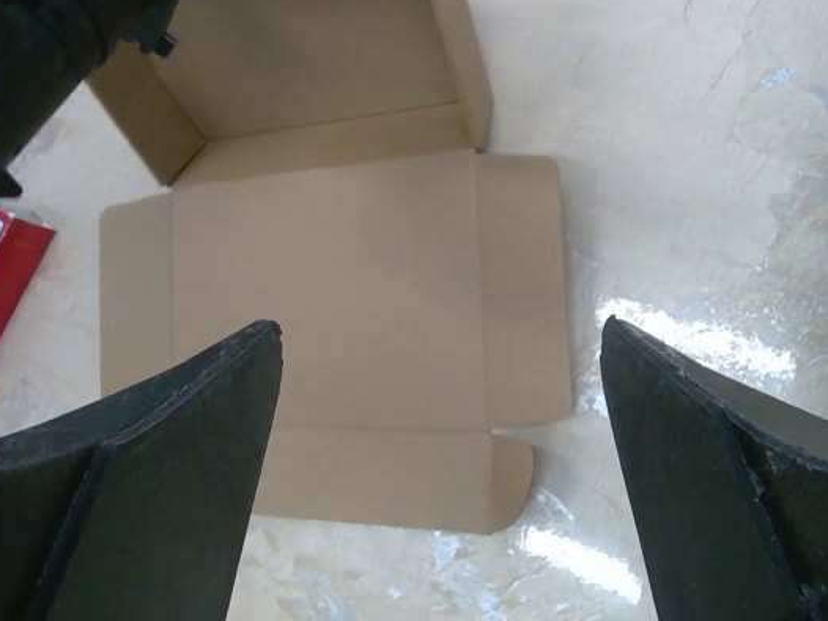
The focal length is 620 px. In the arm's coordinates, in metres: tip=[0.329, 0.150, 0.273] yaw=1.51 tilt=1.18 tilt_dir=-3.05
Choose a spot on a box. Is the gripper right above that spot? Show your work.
Box: at (328, 293)
Where the gripper would land: (581, 390)
Error right in the picture ≈ -0.170 m
Error up in the picture ≈ 0.069 m
Picture right, in the arm's axes = (cos(yaw), sin(yaw)) = (cos(1.51), sin(1.51)) = (0.061, 0.998)
Picture up, in the arm's axes = (-sin(yaw), cos(yaw)) = (-0.998, 0.061)
Move = error right * picture right + error up * picture up = -0.170 * (0.061, 0.998) + 0.069 * (-0.998, 0.061) = (-0.079, -0.165) m
New position = tip + move = (0.329, 0.150) + (-0.079, -0.165) = (0.250, -0.015) m
Length of the move = sqrt((-0.079)^2 + (-0.165)^2) = 0.183 m
Lined up (within 0.02 m)? 0.183 >= 0.02, so no
